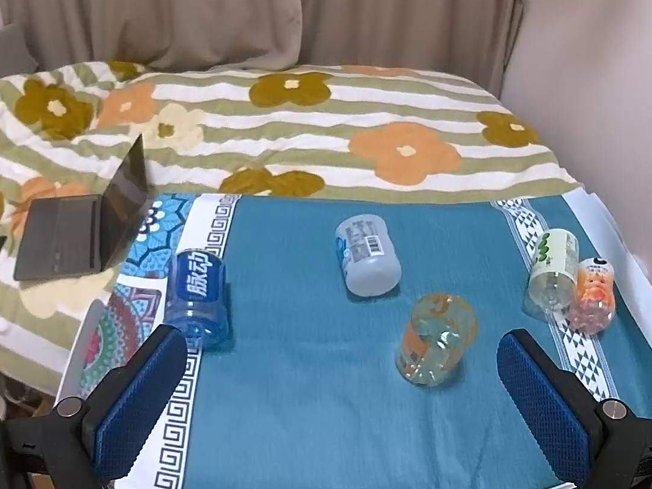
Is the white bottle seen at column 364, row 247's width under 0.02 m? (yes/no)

No

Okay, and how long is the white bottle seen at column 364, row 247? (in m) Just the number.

0.091

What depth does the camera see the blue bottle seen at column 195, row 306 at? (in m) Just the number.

0.319

